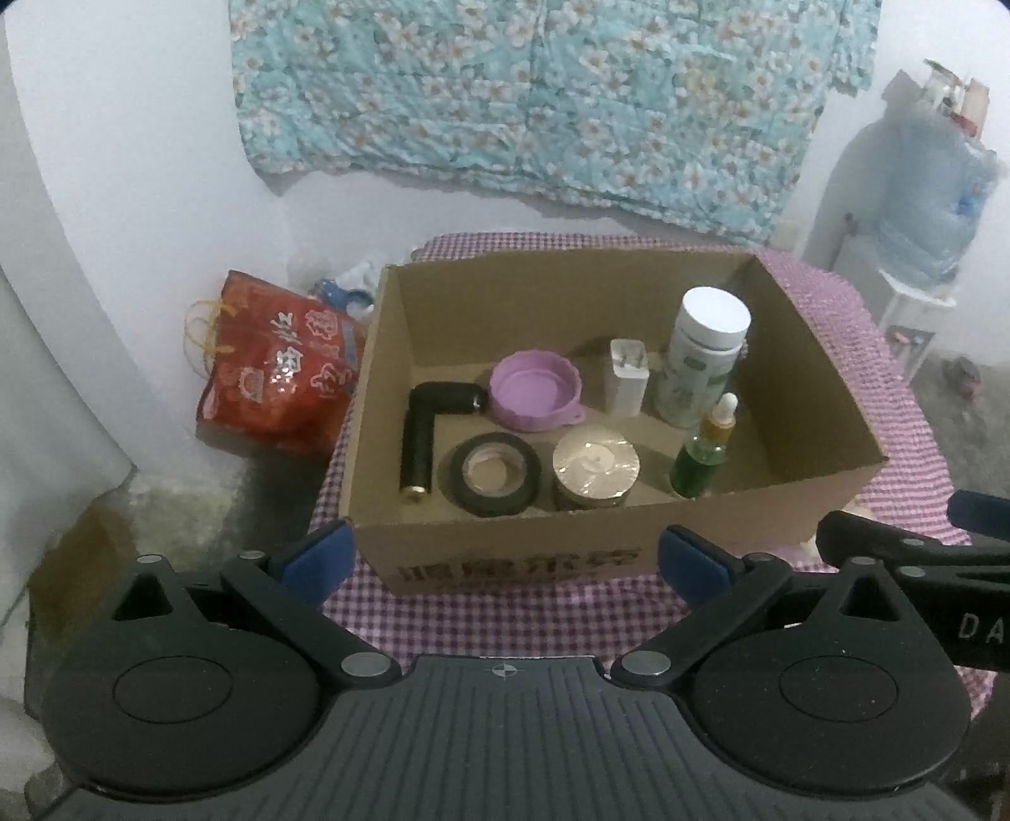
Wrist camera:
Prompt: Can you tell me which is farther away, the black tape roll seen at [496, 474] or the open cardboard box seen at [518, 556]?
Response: The farther one is the black tape roll.

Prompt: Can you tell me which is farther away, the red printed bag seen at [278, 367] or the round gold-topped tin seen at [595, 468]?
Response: The farther one is the red printed bag.

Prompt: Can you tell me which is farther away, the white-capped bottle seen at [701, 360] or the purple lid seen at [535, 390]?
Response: The farther one is the purple lid.

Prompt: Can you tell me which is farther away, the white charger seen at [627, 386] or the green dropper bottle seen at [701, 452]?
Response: The farther one is the white charger.

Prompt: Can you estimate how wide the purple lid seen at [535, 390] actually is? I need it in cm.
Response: That'd be about 7.2 cm.

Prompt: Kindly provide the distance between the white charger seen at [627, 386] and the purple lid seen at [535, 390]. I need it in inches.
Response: Around 2.9 in, point to point.

